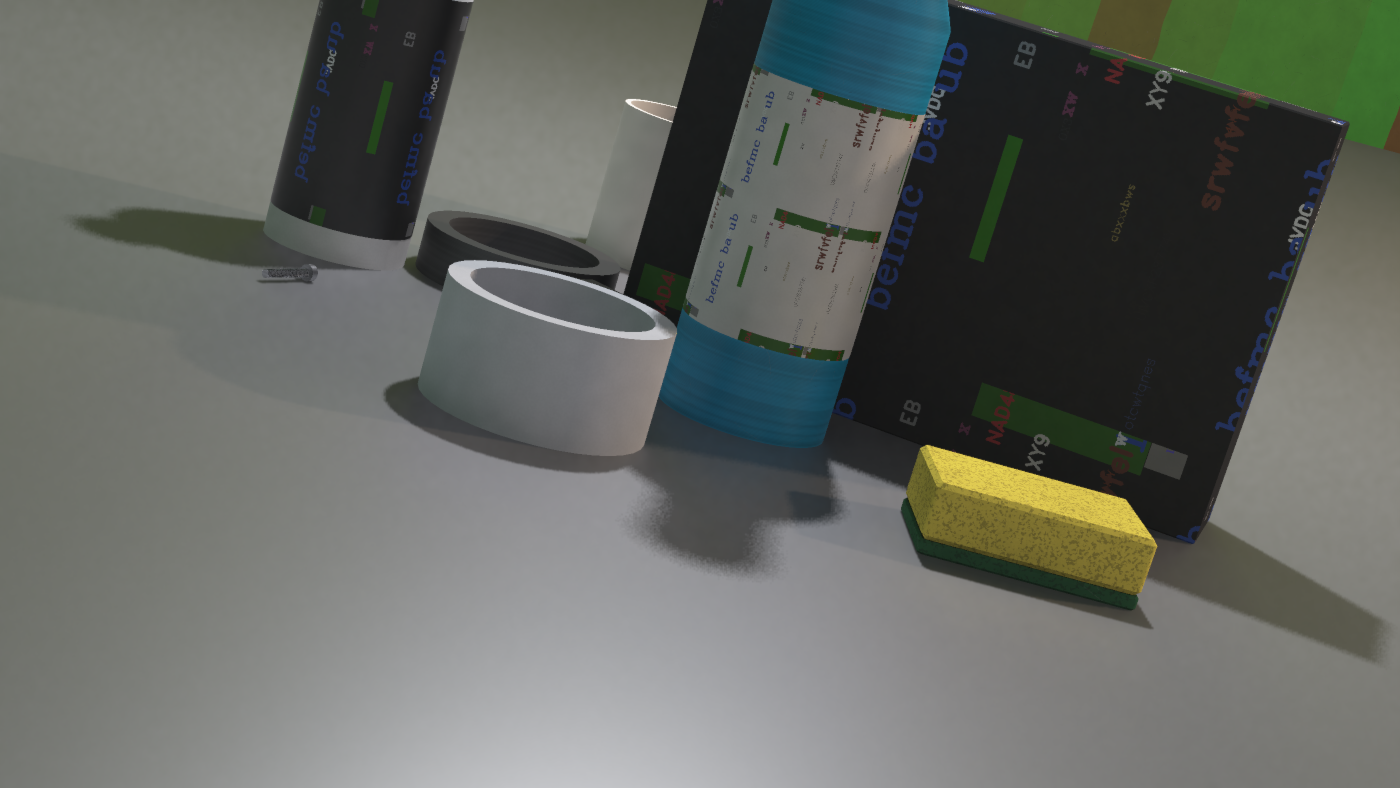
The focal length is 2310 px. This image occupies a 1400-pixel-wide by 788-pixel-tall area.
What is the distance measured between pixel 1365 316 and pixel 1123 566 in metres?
1.201

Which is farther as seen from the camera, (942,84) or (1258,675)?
(942,84)

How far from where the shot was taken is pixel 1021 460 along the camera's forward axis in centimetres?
105.0

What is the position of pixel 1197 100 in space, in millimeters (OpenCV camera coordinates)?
(216, -127, 1003)

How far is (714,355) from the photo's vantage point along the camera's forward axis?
3.220 ft

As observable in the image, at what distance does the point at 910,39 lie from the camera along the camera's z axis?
94.9cm

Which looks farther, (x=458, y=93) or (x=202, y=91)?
(x=458, y=93)

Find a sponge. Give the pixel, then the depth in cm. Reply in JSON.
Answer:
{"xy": [1027, 527], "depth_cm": 88.8}

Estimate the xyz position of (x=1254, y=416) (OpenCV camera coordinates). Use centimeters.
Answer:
(33.2, 1.3, 138.4)

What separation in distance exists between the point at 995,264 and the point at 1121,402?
83 millimetres

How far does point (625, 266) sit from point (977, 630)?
19.47 inches

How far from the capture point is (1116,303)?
1.026 meters

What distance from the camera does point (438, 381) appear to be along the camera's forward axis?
2.938 ft

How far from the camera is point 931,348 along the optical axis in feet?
3.465

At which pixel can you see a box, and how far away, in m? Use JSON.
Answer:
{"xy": [1047, 254], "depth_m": 1.033}

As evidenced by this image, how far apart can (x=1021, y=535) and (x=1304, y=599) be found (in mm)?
175

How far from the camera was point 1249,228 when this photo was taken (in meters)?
1.003

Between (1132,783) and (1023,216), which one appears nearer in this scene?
(1132,783)

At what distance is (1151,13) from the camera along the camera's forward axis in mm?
4570
